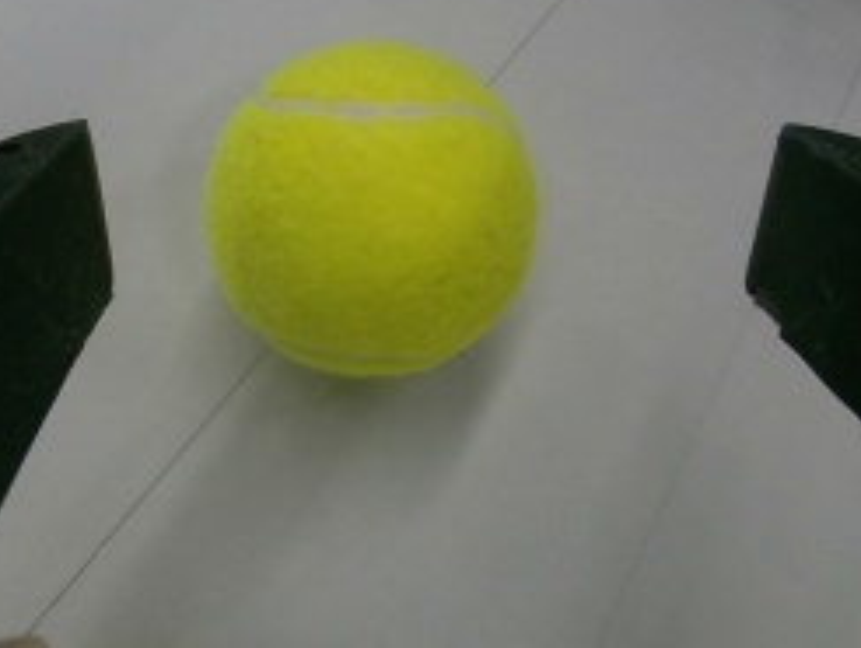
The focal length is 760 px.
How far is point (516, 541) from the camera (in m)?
0.161
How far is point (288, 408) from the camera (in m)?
0.166
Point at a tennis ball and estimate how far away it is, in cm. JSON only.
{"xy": [372, 211], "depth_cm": 12.6}
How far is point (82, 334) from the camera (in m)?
0.090
